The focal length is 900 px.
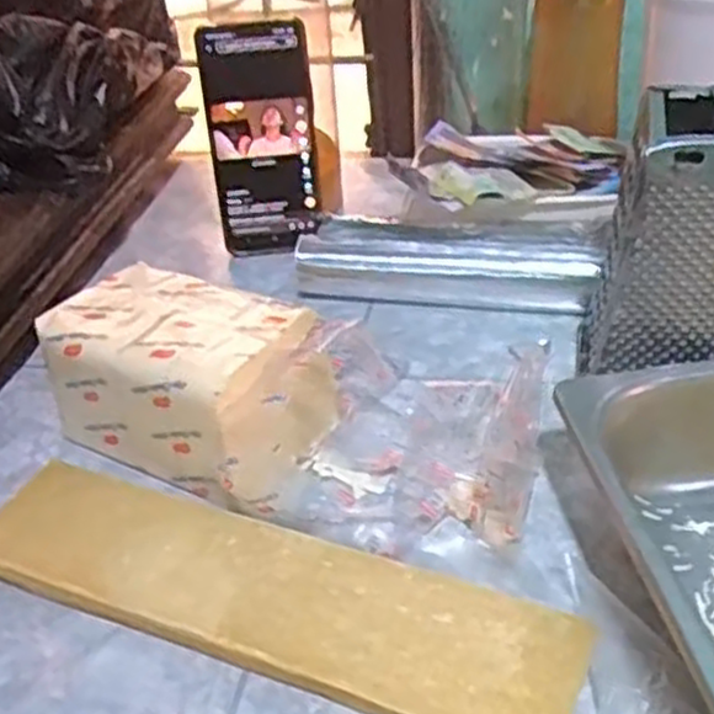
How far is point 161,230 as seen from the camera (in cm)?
73.9

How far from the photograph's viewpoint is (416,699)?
1.155 ft

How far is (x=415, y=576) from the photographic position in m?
0.403

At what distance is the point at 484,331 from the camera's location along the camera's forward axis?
1.926 ft

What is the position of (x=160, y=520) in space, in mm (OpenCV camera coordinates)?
(-98, 81, 449)

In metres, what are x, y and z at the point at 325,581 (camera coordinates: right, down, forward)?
(-0.014, 0.101, 0.402)

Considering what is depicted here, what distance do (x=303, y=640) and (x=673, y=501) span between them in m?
0.197

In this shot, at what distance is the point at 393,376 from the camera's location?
54.0 centimetres

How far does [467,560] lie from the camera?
42.0 centimetres

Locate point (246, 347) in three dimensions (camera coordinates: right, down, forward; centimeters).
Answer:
(-5.5, -0.5, 45.4)

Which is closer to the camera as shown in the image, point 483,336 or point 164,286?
point 164,286

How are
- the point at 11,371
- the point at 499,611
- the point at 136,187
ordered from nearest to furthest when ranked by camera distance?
the point at 499,611, the point at 11,371, the point at 136,187

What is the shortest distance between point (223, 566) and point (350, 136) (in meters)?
0.578

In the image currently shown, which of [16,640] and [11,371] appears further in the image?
[11,371]

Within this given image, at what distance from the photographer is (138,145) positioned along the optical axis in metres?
0.718

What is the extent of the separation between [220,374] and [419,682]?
17.2 cm

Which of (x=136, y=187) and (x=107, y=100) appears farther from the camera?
(x=136, y=187)

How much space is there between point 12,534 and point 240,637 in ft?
0.450

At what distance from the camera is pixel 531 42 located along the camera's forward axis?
71.8 centimetres

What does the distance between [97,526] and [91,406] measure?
76mm

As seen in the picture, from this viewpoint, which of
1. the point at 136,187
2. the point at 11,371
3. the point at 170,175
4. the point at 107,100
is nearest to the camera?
the point at 11,371

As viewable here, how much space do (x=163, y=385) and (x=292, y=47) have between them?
0.290m

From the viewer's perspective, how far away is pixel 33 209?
0.588 meters
